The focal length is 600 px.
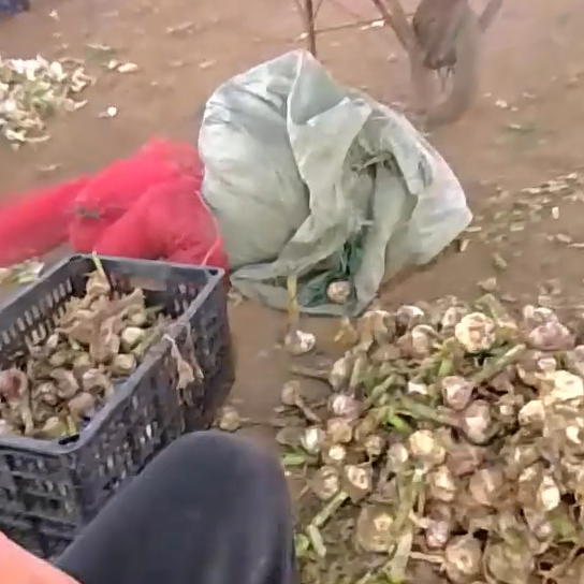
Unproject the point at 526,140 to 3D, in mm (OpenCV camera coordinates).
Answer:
(746, -483, 1901)

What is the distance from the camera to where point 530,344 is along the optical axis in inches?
34.48

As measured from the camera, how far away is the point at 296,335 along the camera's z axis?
117.9 cm

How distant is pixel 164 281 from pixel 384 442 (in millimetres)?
466

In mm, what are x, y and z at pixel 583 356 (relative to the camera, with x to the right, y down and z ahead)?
(426, 95, 874)

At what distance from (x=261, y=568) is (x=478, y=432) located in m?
0.472

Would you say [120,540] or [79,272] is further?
[79,272]

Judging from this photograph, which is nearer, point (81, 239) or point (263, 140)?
point (263, 140)

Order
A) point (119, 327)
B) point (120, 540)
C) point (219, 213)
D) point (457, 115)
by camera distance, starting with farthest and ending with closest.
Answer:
point (457, 115) > point (219, 213) > point (119, 327) > point (120, 540)

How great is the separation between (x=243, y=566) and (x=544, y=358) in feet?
1.825

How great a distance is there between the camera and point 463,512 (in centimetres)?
79.6

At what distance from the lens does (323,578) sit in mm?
800

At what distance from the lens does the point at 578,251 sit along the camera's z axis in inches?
53.94

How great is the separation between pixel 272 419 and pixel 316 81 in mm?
697

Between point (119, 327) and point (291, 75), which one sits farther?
point (291, 75)

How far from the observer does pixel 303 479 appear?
0.944 meters

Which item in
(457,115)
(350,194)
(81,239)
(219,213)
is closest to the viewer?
(350,194)

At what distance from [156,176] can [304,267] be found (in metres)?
0.503

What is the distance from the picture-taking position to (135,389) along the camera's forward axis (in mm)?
785

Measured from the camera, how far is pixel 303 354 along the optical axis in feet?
3.906

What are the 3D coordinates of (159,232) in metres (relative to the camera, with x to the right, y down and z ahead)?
(-0.316, -0.142, 1.424)

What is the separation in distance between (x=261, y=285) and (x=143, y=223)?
362mm

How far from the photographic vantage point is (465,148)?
1.896 meters
